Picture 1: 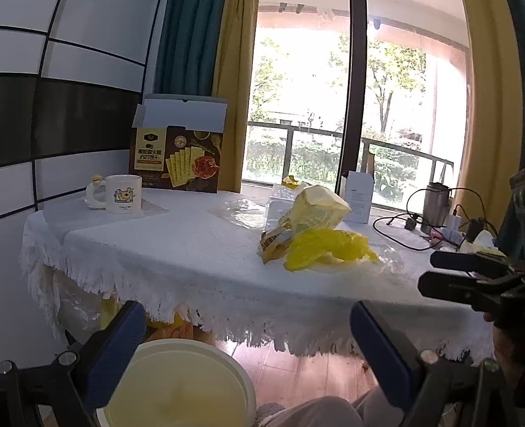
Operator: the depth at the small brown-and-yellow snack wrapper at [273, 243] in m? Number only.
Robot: 0.420
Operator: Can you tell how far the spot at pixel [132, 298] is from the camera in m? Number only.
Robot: 0.400
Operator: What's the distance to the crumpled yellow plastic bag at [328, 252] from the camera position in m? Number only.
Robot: 0.427
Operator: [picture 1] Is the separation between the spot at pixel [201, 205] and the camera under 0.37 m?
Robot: no
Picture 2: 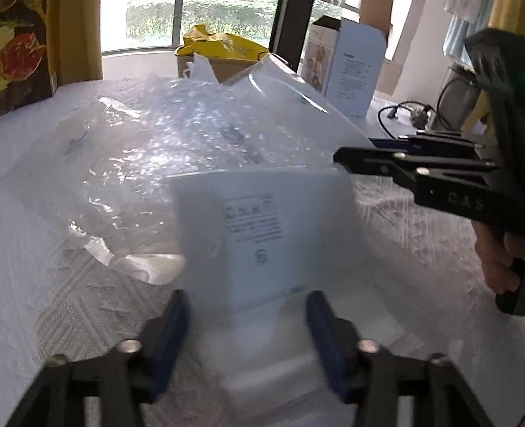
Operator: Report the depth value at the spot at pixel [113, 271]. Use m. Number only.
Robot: 0.125
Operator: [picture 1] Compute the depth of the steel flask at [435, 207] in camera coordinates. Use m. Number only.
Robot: 0.703
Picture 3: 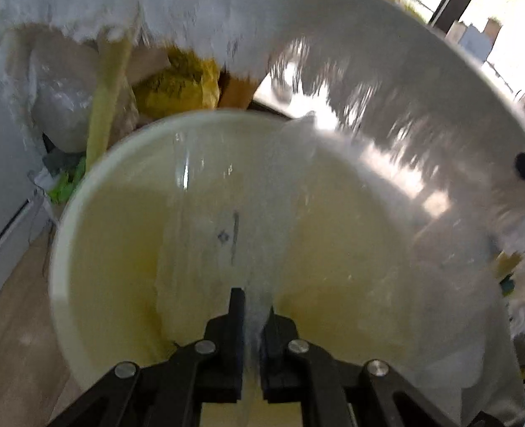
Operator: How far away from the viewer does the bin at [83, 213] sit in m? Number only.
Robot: 0.115
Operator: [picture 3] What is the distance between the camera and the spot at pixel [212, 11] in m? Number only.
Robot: 0.149
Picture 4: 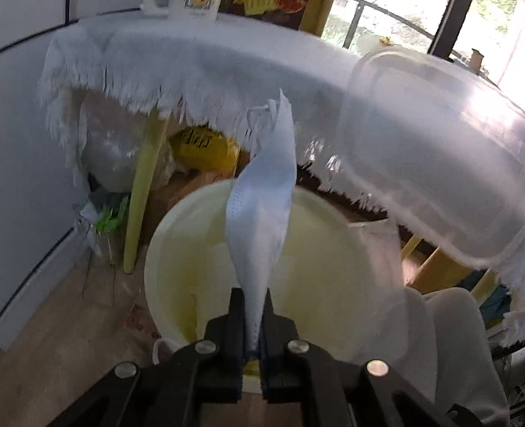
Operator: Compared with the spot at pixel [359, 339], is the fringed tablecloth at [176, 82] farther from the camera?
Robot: yes
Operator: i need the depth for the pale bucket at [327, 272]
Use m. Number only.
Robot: 0.286
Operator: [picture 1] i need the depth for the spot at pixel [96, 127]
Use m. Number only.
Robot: 0.742
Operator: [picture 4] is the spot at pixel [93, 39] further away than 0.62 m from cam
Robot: no
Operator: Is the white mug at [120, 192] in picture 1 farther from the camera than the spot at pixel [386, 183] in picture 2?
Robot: yes
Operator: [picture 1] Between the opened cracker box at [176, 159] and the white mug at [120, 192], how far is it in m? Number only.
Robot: 0.331
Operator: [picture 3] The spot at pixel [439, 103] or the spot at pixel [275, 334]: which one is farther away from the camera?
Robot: spot at pixel [439, 103]
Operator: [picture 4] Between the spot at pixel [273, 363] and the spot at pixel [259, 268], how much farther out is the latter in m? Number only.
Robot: 0.041
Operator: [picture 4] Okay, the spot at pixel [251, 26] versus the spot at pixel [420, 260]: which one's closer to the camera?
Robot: spot at pixel [251, 26]
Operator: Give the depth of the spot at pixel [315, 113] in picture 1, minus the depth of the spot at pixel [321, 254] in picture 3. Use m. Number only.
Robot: 2.253
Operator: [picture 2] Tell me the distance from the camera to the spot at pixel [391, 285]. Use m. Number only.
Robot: 0.156
